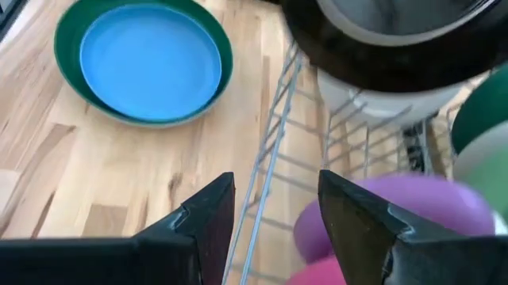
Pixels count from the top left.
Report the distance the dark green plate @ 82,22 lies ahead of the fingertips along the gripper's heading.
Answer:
~32.3 cm.
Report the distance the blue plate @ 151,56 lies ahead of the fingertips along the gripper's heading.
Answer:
~33.8 cm.
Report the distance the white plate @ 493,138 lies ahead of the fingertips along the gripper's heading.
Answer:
~23.0 cm.
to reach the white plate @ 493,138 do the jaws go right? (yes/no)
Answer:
Yes.
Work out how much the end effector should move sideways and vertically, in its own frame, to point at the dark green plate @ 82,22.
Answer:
26.7 cm to the left and 9.0 cm up.
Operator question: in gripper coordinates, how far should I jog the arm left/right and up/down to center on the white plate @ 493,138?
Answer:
31.3 cm to the right and 6.1 cm down.
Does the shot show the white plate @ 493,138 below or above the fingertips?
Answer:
Above.
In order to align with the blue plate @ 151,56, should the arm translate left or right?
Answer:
Left.
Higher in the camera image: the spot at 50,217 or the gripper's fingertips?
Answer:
The gripper's fingertips.
